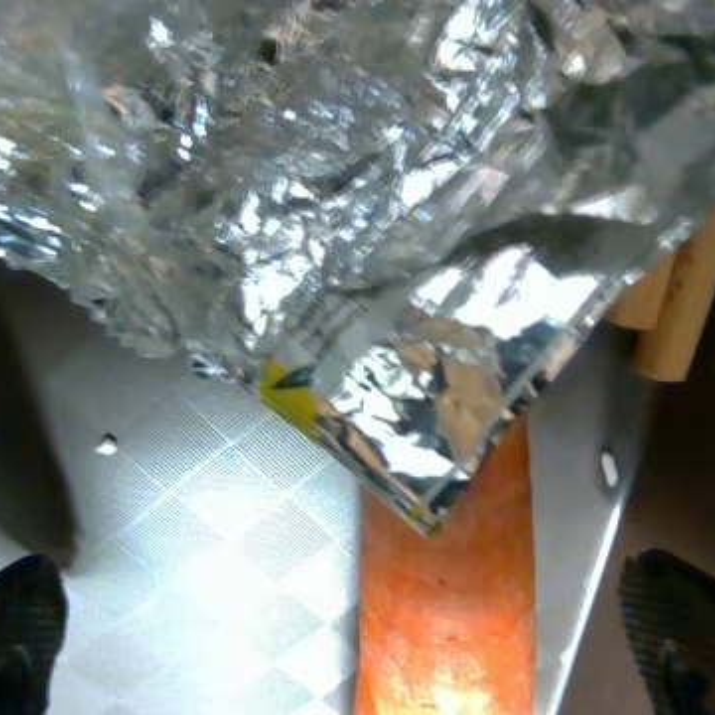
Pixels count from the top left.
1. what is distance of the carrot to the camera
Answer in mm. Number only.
81
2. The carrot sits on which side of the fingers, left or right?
right
